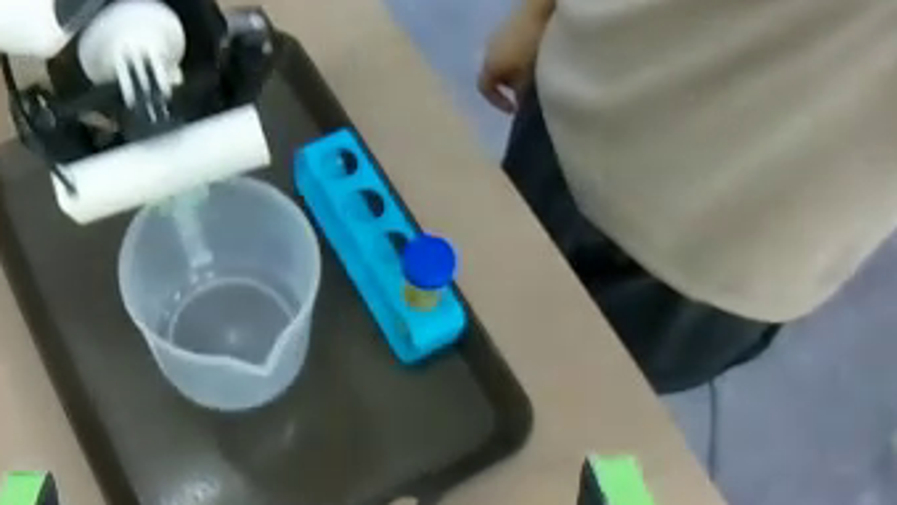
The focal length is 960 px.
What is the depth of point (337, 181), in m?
0.68
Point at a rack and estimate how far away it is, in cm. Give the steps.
Pixel: (374, 236)
Edge pixels: (317, 142), (439, 346)
Size in pixels = √((439 − 317)² + (346 − 142)²) = 238 px
Real size ≈ 17.2 cm
Distance = focal length × real size / size in pixels = 960 × 17.2 / 238 = 69.4 cm
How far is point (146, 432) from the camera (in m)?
0.65
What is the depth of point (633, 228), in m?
0.74
